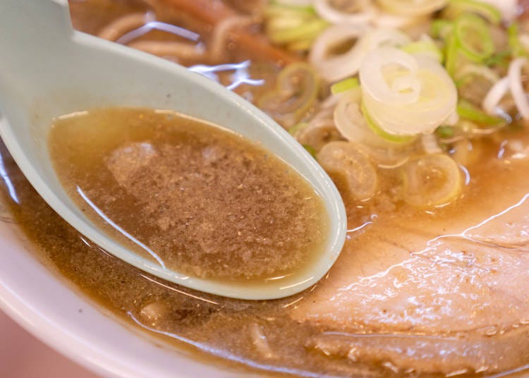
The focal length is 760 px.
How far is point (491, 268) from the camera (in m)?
0.152
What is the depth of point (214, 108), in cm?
16.2
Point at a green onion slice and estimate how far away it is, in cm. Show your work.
Pixel: (384, 132)
Endpoints: (360, 108), (409, 142)
Size in the image = √((409 − 360)² + (142 − 108)²) = 60 px
Actual size ≈ 1.3 cm
Distance = focal length × actual size ÷ size in the image = 760 × 1.3 ÷ 60 = 16.5 cm
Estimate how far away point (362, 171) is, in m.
0.164
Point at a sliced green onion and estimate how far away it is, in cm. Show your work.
Pixel: (291, 94)
Endpoints: (274, 118), (312, 66)
Size in the image = √((312 − 274)² + (118 − 66)²) = 64 px
Actual size ≈ 1.5 cm
Distance = focal length × actual size ÷ size in the image = 760 × 1.5 ÷ 64 = 17.8 cm
